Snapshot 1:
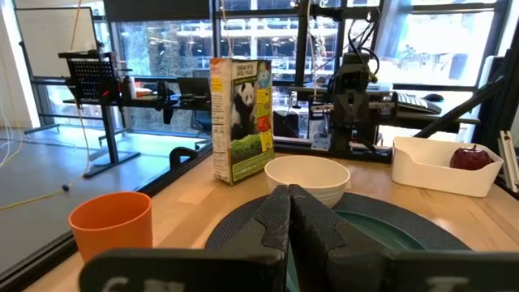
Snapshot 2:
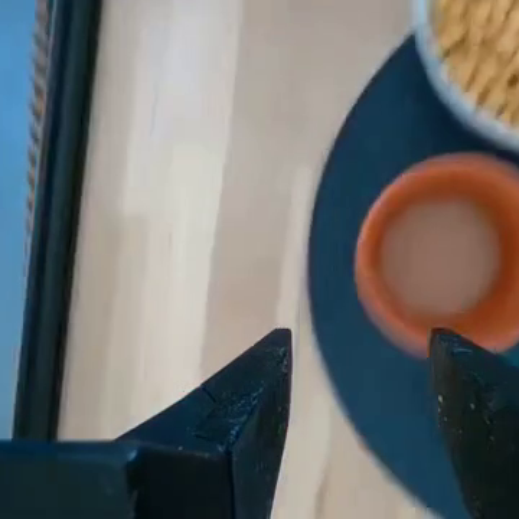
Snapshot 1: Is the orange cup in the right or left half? left
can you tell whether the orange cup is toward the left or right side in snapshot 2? right
